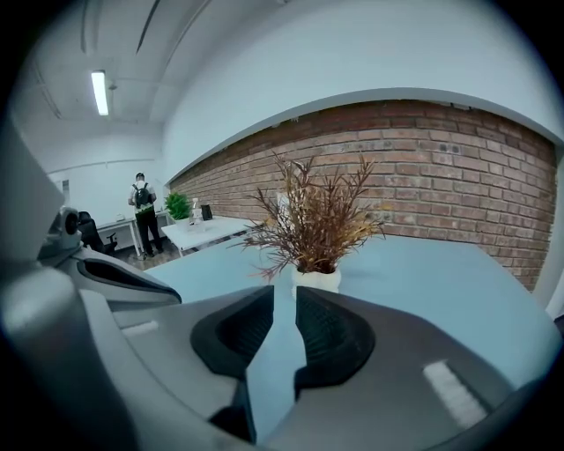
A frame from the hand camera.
* **nearest pick (the white pot, the surface at (227, 215)):** white pot
